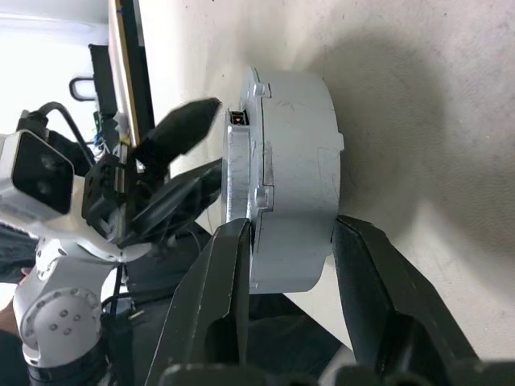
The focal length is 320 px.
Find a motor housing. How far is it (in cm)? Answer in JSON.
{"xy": [282, 176], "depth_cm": 8.9}
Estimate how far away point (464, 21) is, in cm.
8.1
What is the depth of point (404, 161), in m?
0.106
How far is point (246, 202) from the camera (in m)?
0.107
